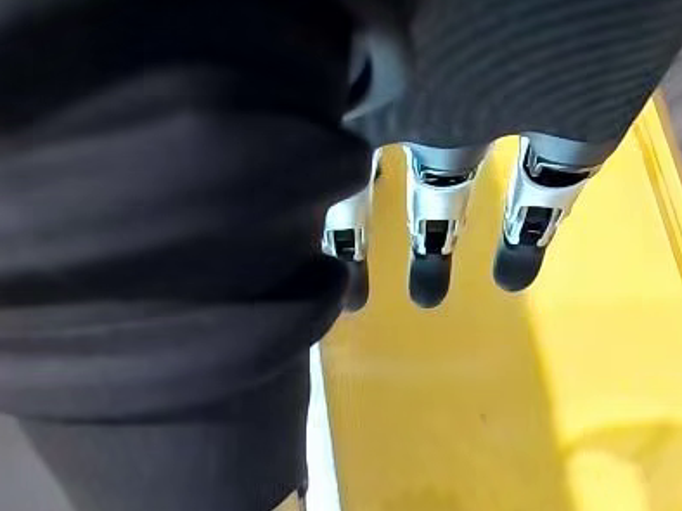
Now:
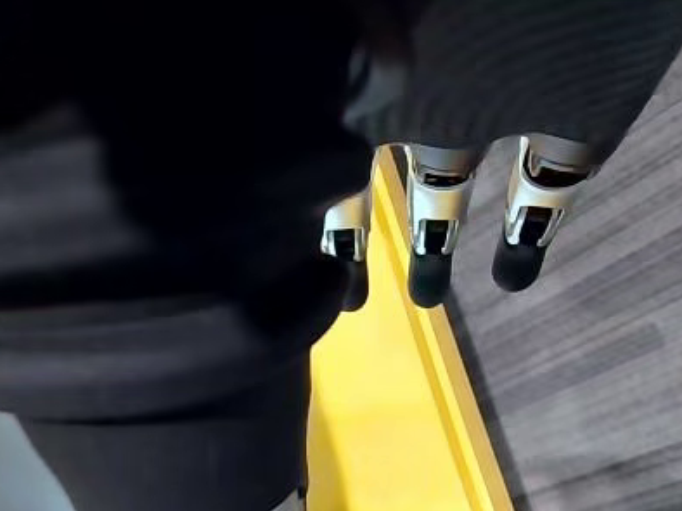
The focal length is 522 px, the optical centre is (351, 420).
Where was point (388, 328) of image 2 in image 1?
[629, 235]
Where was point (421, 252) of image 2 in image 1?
on the gripper
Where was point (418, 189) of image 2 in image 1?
on the gripper
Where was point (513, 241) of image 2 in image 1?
on the gripper
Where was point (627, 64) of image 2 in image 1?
on the gripper
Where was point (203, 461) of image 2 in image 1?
on the gripper
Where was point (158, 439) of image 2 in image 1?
on the gripper
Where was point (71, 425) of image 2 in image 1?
on the gripper
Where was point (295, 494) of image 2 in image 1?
on the gripper
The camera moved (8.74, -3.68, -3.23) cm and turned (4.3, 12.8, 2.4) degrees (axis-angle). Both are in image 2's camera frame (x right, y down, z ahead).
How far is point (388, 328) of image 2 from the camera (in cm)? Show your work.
Same point in image 1: (629, 235)
Lens distortion: small
Corrected for the turn = (629, 235) rotated by (-4.3, -12.8, -2.4) degrees = (483, 283)
Disparity in x = 483 - 388 = 95 px
Pixels from centre = 483 - 351 = 132 px
Depth = (focal length * move right - pixels from centre * move ahead) / disparity = (522 * 8.74 - 132 * (-3.23)) / 95 = (4562.28 - (-426.36)) / 95 = 4988.64 / 95 = 52.5 cm
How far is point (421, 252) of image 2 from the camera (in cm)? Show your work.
Same point in image 1: it moves with the camera, so can't triangulate
Depth by eye ~ 17.3 cm
